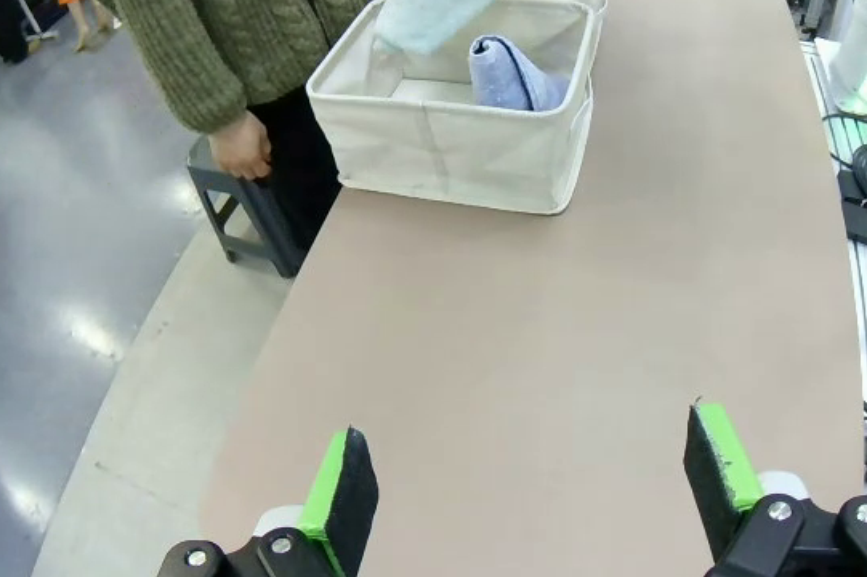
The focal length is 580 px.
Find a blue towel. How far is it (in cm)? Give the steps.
Position in the image: (507, 79)
Edges: (513, 109), (521, 52)
Apparent size = √((521 - 513)² + (109 - 52)²) = 58 px
True size ≈ 5.7 cm
Depth = focal length · true size / apparent size = 580 · 5.7 / 58 = 57.0 cm
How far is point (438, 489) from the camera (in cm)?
46.7
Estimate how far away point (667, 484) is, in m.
0.446
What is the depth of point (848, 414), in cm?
45.2
